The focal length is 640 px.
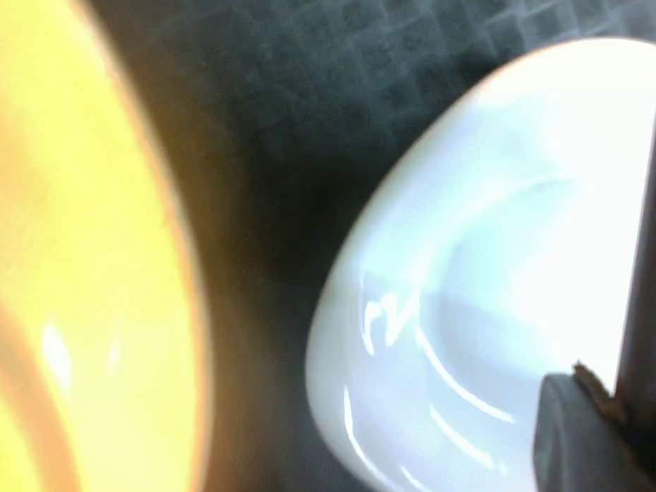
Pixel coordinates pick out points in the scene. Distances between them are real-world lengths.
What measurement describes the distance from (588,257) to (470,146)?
0.049 metres

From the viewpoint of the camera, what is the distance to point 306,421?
0.183 metres

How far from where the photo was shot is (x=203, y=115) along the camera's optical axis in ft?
0.531

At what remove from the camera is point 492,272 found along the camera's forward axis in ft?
0.531

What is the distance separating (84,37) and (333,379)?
3.82 inches

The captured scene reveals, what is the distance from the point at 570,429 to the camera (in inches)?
3.40

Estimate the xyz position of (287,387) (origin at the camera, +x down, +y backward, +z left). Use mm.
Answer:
(40, -181, 11)

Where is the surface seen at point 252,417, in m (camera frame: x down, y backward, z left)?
(0.049, -0.184, 0.021)

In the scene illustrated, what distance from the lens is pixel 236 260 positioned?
17.2 centimetres

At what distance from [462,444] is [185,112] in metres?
0.112

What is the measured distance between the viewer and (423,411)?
6.57 inches

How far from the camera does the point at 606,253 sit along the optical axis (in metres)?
0.160

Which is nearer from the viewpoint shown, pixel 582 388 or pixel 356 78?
pixel 582 388

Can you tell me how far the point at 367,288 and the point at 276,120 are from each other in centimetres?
4.9

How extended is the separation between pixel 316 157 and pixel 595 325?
8.7 cm

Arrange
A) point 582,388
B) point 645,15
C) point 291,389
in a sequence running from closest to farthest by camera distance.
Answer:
1. point 582,388
2. point 645,15
3. point 291,389

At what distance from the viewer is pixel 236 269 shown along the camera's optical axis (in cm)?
17.3

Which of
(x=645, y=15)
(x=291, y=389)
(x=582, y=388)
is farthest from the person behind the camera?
(x=291, y=389)

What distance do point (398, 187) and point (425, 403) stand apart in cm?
6.2

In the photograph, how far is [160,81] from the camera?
0.523ft

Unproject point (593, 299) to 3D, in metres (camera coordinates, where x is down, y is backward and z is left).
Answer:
(0.014, -0.165, -0.070)

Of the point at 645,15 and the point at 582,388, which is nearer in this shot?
the point at 582,388

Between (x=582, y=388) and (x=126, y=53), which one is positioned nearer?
(x=582, y=388)
